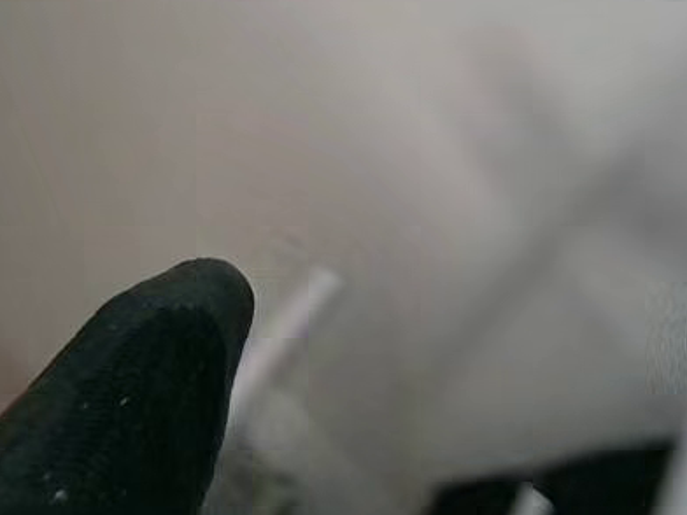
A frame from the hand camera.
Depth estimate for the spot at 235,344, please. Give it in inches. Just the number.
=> 3.8
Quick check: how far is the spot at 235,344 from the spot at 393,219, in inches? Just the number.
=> 29.2
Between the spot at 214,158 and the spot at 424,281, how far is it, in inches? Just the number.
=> 11.8
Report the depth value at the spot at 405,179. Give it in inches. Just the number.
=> 31.3
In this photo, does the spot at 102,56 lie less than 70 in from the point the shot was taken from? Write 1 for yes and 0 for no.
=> 1
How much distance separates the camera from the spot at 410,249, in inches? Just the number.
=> 33.2
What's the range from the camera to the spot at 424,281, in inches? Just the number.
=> 33.6
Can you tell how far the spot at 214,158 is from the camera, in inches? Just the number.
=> 35.3
